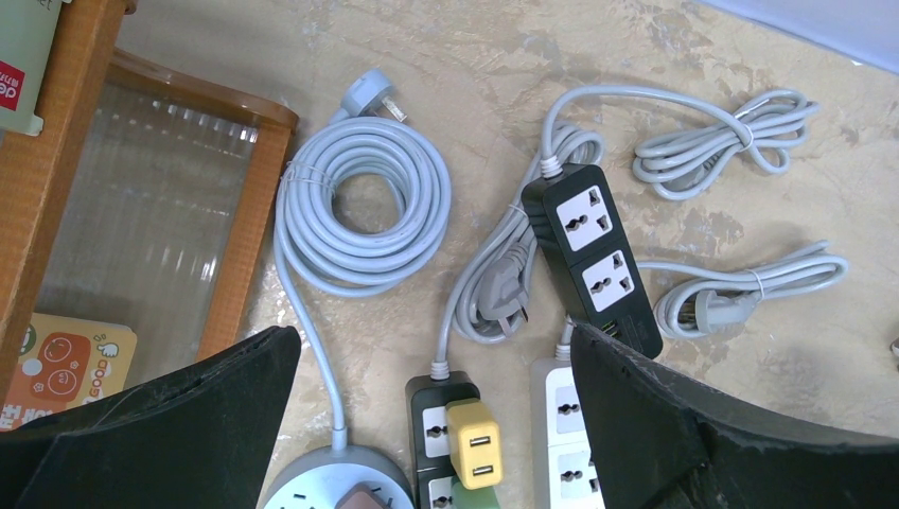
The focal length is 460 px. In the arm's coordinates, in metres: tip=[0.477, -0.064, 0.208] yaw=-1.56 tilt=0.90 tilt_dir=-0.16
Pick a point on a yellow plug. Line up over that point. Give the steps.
Yellow plug: pixel (473, 428)
Spot straight below the gripper: (390, 305)
Error right in the image ≈ 0.043 m
Error up in the image ≈ -0.068 m
Image right, in the arm's axes = (cos(yaw), sin(yaw)) = (cos(-1.56), sin(-1.56)) = (0.011, -1.000)
Image up, in the arm's axes = (-sin(yaw), cos(yaw)) = (1.000, 0.011)
Move = error right · image right + error up · image up = 0.043 · (0.011, -1.000) + (-0.068) · (1.000, 0.011) = (-0.068, -0.044) m
New position = tip + move = (0.477, -0.064) + (-0.068, -0.044) = (0.409, -0.108) m
Length of the move = √((-0.068)² + (-0.044)²) = 0.081 m
Lined up already (within 0.02 m)? 0.081 ≥ 0.02, so no
